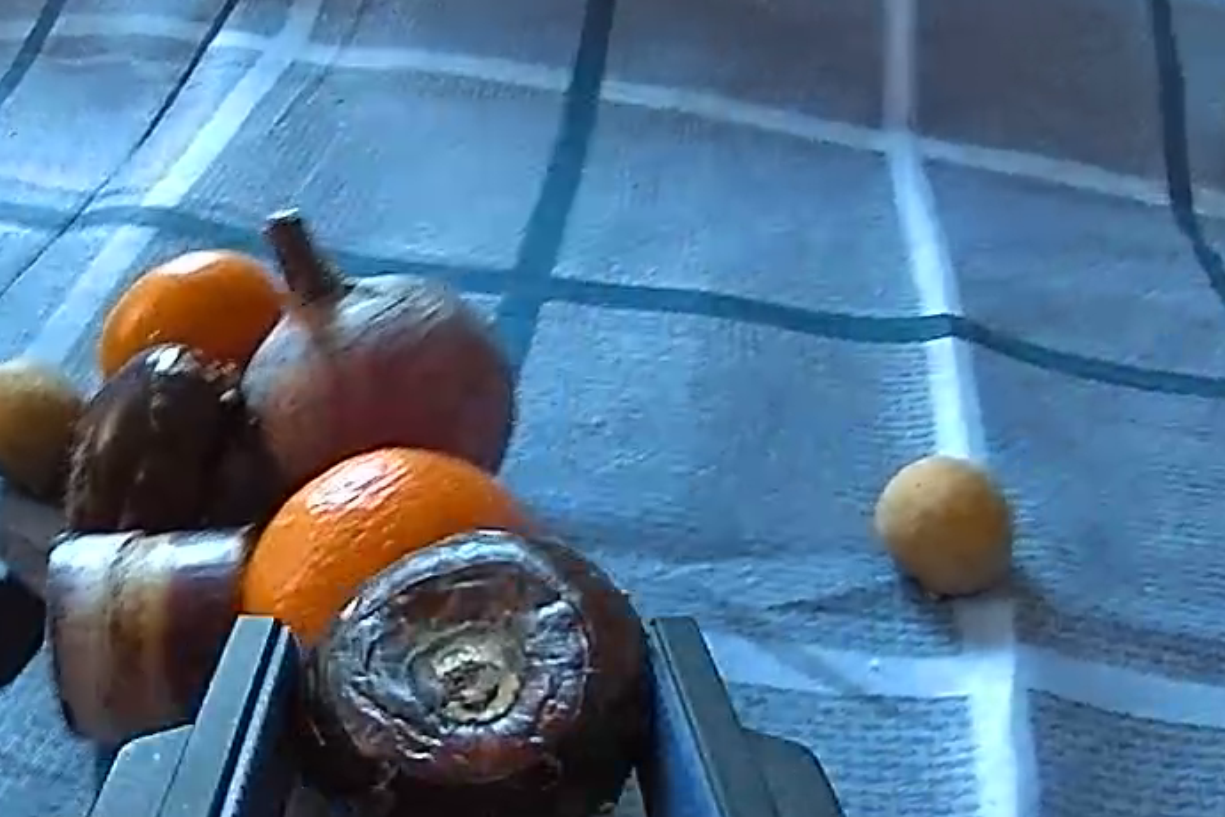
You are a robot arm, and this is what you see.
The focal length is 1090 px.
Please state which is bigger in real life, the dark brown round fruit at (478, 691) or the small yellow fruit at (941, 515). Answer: dark brown round fruit
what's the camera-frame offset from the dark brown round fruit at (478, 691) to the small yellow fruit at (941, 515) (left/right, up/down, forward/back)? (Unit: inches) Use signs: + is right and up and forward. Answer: (+3.4, +0.2, +3.1)
